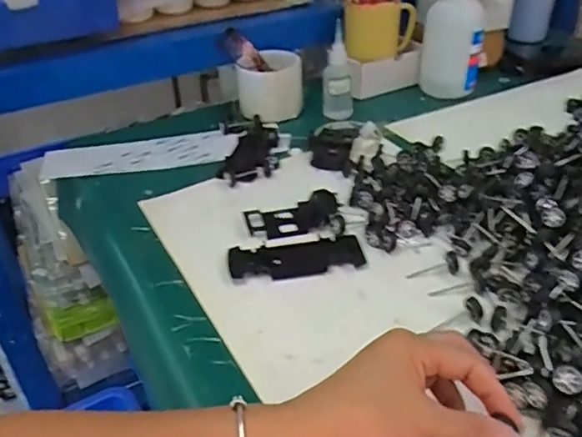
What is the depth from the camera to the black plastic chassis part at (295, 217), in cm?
56.4
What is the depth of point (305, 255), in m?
0.51
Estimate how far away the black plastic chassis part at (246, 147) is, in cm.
68.0
